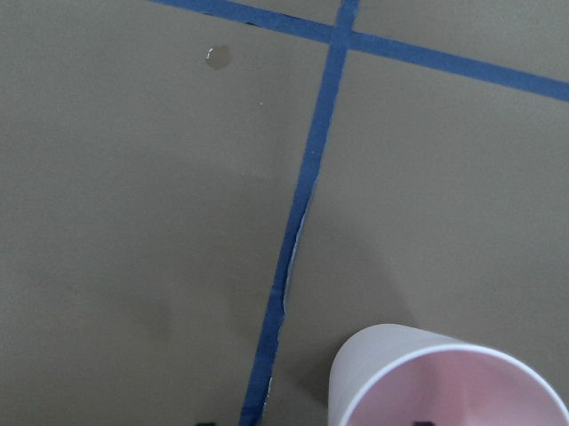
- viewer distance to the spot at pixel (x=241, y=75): 214 millimeters
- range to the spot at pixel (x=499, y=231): 210 millimeters
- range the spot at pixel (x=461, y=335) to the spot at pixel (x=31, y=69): 258 millimeters
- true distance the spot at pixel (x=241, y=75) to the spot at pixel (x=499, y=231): 154 millimeters
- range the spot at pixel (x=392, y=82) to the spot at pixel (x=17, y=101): 193 millimeters
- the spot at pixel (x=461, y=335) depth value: 207 millimeters
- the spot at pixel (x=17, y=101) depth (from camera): 211 millimeters
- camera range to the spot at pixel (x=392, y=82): 215 millimeters
